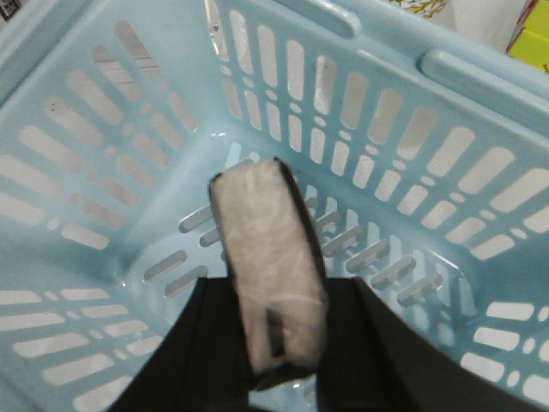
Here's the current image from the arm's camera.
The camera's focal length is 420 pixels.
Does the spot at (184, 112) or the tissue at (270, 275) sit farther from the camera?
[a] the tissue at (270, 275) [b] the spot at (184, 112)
[b] the spot at (184, 112)
